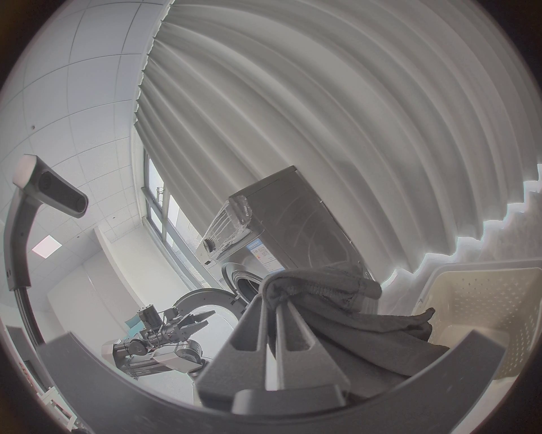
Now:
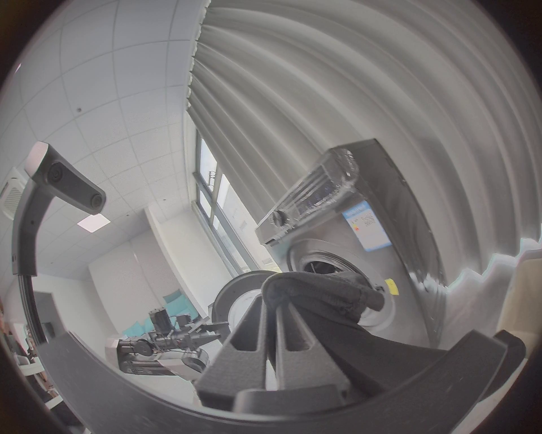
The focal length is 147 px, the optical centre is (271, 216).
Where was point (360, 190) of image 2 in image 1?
[253, 230]
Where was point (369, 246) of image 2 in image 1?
[271, 270]
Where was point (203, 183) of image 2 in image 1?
[152, 198]
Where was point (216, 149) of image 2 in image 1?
[161, 168]
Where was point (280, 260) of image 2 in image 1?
[219, 278]
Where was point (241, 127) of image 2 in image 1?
[183, 149]
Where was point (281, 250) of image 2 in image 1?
[217, 270]
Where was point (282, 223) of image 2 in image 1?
[210, 250]
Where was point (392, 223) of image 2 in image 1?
[287, 252]
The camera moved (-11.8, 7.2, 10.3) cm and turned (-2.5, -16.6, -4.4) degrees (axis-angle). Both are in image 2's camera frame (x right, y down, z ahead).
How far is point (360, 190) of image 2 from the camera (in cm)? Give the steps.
Match in image 1: (253, 230)
Lens distortion: too large to triangulate
Depth by eye ≈ 26.3 cm
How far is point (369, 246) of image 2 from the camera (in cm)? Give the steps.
Match in image 1: (271, 270)
Lens distortion: too large to triangulate
Depth by eye ≈ 29.3 cm
